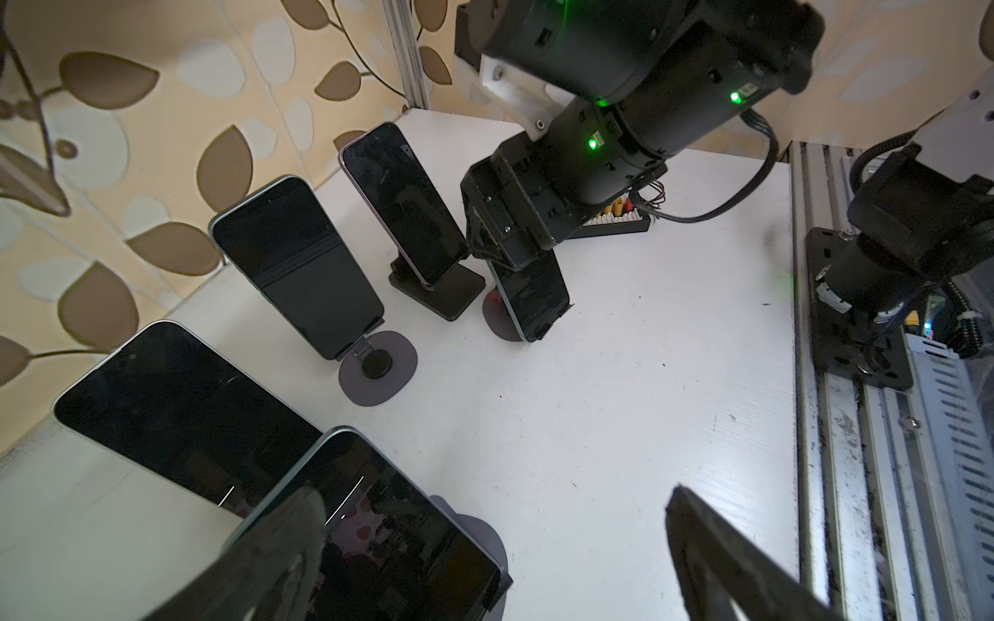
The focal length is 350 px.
Question: If the gripper's shell got scuffed by the glossy black phone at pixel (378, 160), which side, right or left in the camera's view, would the scuff least likely be on? Format: JSON
Answer: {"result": "right"}

Question: If the glossy black phone were moved to the opposite side of the gripper, would it then be to the left of the gripper from the camera's view? Format: JSON
Answer: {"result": "no"}

